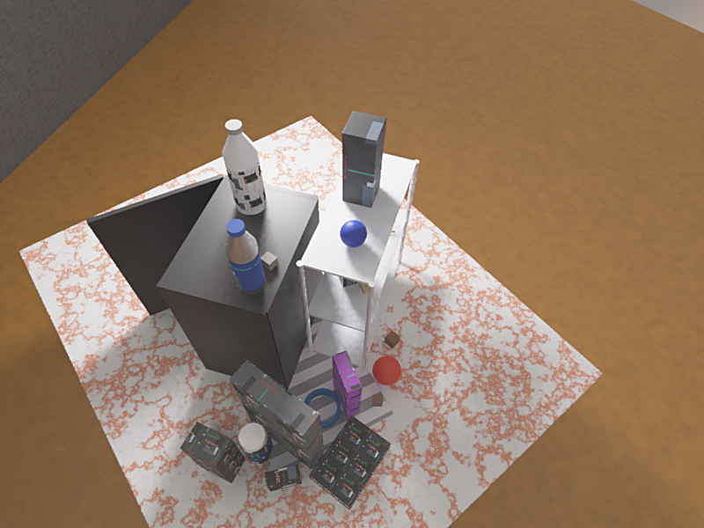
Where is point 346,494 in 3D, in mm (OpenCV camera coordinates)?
(-13, 520, 1058)

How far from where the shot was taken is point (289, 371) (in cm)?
119.9

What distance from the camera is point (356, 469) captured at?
1089 millimetres

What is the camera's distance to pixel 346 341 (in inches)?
51.21

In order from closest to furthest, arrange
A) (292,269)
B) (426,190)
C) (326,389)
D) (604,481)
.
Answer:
1. (292,269)
2. (326,389)
3. (604,481)
4. (426,190)

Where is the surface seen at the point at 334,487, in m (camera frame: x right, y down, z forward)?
(-0.039, 0.508, 1.066)

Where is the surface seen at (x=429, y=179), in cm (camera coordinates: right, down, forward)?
(47.6, -51.9, 286.5)

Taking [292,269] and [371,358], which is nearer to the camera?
[292,269]

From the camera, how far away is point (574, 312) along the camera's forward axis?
2.343 m

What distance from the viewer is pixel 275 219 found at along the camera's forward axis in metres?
1.021

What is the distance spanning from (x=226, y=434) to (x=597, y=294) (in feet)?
6.650

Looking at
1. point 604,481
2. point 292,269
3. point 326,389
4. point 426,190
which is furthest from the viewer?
point 426,190

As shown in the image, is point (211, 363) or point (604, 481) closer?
point (211, 363)

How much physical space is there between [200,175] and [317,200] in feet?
2.592

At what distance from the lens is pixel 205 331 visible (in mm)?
1038

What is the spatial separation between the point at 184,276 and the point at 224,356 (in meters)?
0.287

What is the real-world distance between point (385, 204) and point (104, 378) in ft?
2.852

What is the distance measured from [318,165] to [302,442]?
106.4 centimetres

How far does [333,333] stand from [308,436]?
16.71 inches

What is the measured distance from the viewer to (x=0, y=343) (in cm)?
218.8

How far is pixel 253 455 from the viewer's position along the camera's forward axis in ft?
3.438

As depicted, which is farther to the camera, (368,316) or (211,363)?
(211,363)

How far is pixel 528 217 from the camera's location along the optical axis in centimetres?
270.0
